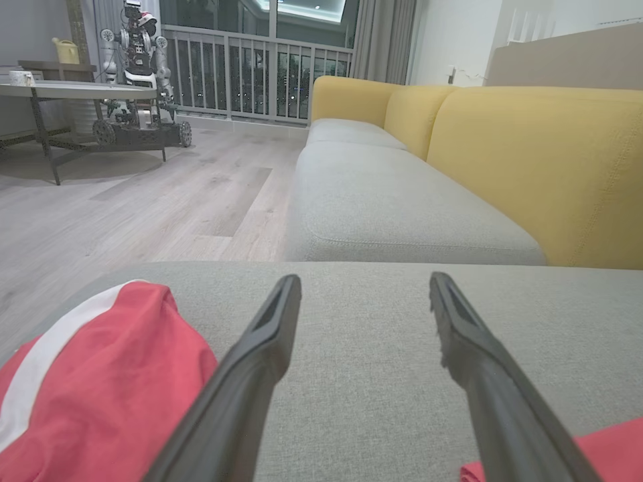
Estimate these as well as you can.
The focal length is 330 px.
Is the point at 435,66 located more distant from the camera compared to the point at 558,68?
Yes

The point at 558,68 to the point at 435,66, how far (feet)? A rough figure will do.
5 ft

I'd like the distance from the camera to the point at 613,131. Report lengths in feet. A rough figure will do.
2 ft

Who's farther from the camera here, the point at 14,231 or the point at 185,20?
The point at 185,20

